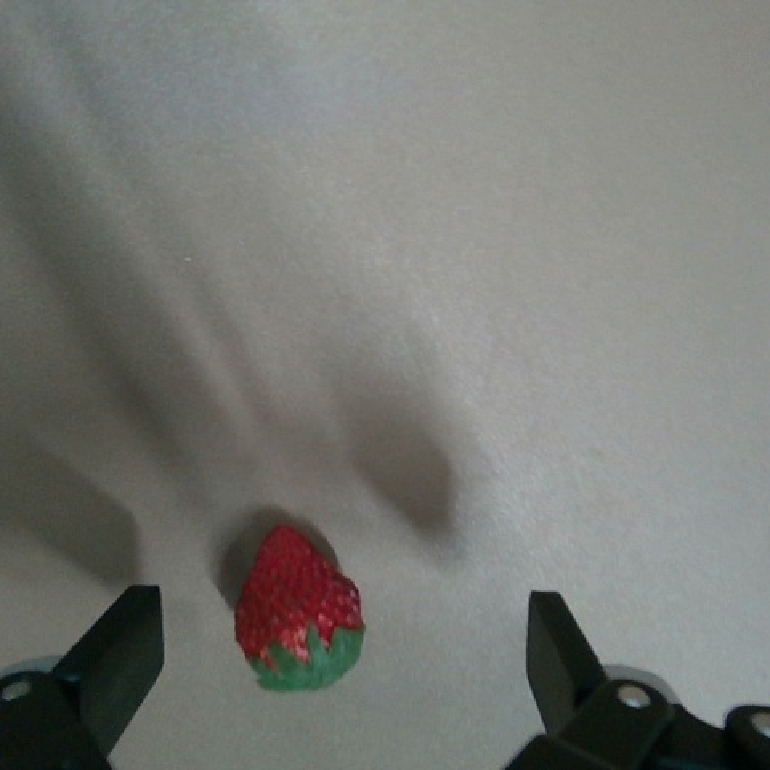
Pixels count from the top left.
What's the actual width across the strawberry?
roughly 3.3 cm

How far away does the strawberry sit from the point where this was shot?
roughly 14.3 cm

